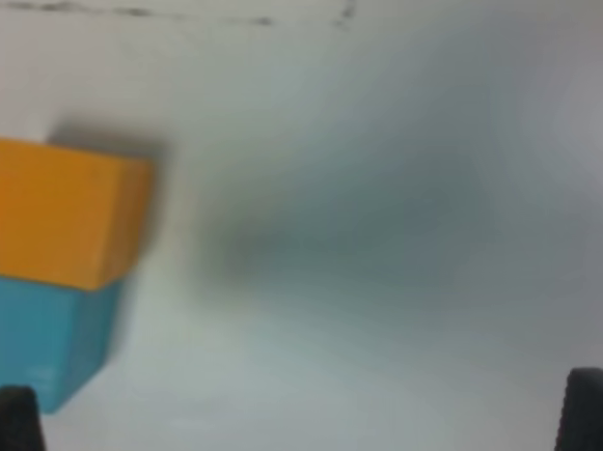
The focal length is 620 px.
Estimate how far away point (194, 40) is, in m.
0.212
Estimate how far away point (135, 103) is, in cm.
21.5
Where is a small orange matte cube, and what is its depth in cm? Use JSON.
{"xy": [61, 215], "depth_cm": 18.9}
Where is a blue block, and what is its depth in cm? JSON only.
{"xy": [18, 332], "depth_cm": 18.9}
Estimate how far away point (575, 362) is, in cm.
21.4
